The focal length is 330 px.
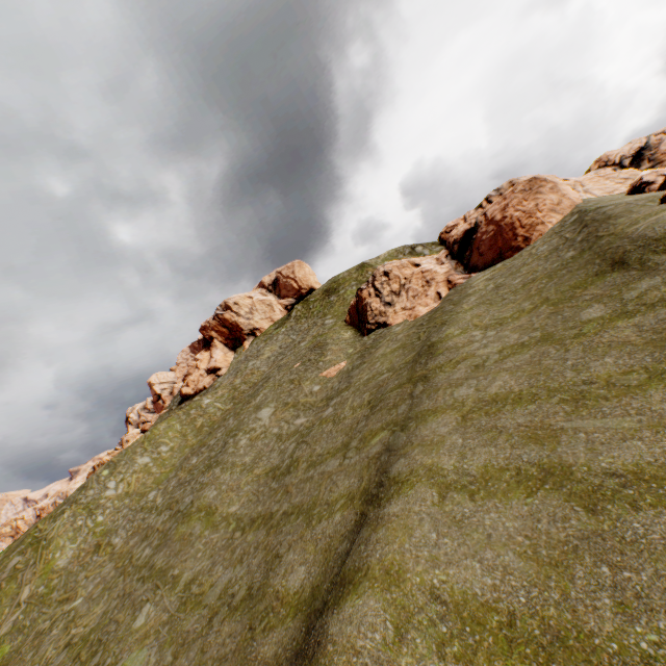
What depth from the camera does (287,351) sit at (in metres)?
46.0

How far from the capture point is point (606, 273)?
524 inches

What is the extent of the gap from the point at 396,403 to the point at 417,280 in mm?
19989

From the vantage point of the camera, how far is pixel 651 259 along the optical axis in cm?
1195

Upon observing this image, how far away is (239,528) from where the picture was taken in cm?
1617

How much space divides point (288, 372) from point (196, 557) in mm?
20028

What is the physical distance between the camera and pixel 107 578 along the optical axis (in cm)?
2006

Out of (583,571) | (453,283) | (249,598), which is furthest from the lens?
(453,283)

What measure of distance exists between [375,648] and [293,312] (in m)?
54.5

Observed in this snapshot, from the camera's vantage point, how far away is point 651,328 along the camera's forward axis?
31.5ft

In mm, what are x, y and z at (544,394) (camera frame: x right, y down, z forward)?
(6290, 1839, 9891)

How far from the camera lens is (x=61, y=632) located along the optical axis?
17.7m

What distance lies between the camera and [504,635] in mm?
5422

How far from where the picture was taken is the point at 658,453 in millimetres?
6660

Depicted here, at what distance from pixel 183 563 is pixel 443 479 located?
14.6 meters

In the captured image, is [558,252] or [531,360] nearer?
[531,360]

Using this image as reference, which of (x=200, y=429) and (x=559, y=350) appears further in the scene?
(x=200, y=429)

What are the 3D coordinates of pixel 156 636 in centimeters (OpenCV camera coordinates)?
(-675, 1161, 1274)

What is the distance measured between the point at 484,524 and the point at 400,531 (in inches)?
76.4

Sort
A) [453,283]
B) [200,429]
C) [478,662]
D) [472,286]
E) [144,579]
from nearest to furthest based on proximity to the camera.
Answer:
[478,662] < [144,579] < [472,286] < [453,283] < [200,429]

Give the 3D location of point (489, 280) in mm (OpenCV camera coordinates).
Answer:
(10788, -3620, 22938)

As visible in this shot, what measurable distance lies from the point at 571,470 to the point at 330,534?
23.5 ft

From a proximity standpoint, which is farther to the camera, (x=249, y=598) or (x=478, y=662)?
(x=249, y=598)
